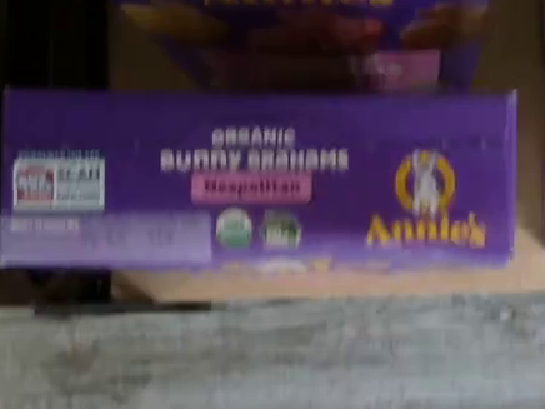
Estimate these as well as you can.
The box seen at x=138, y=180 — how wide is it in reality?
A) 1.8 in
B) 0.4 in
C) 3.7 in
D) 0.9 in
A
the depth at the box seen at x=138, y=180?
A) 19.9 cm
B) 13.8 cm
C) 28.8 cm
A
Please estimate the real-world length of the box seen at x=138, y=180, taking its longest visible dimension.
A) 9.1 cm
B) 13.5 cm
B
